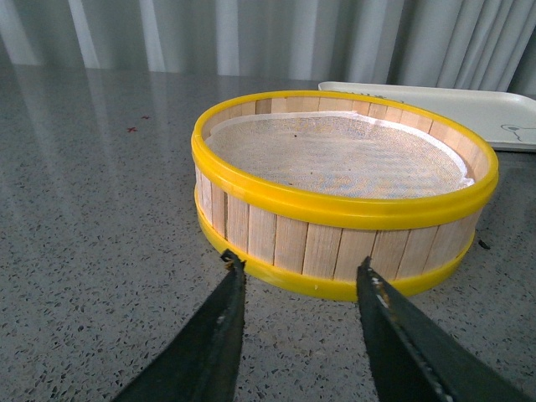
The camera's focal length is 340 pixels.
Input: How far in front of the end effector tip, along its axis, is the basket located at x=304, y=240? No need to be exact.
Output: Roughly 69 mm.
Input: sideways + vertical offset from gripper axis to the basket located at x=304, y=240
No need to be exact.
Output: Right: 11 mm and down: 37 mm.
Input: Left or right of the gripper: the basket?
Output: Right.
